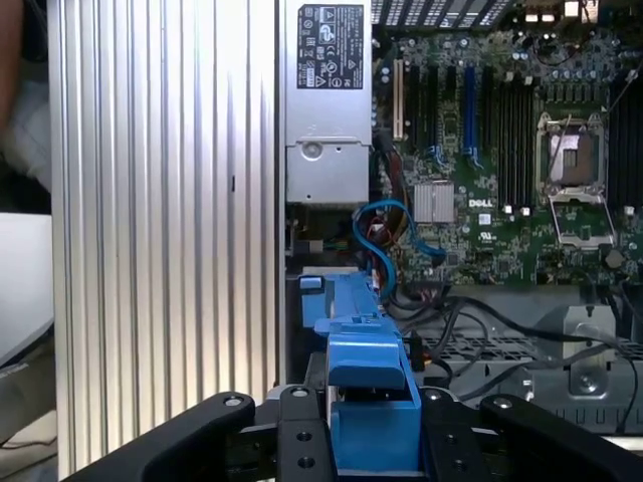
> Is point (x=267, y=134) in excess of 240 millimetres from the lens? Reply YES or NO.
YES
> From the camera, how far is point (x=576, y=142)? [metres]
Approximately 0.441 metres.
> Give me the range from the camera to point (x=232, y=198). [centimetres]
Estimated at 46.4 centimetres.
